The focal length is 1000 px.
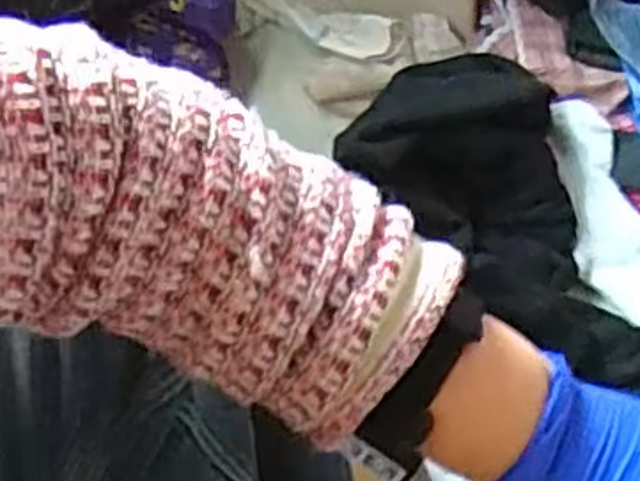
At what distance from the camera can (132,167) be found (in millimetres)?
346

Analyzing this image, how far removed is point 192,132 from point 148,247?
0.043 meters

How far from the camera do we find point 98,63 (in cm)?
35.2

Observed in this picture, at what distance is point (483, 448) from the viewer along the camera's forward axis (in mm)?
398

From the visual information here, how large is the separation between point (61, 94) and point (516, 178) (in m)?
0.649

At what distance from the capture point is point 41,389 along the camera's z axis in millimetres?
507

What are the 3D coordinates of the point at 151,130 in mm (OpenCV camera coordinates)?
(-57, -39, 352)

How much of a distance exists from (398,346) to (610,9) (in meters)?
0.753

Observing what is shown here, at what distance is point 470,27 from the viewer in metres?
1.109

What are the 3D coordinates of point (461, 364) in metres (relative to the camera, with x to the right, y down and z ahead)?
(0.056, 0.048, 0.392)

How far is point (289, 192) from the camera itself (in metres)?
0.377

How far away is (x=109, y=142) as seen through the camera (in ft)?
1.122

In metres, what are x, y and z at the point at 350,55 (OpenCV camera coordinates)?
(0.035, -0.206, 1.101)

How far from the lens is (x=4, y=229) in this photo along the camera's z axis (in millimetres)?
329

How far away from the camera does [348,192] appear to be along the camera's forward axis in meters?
0.396
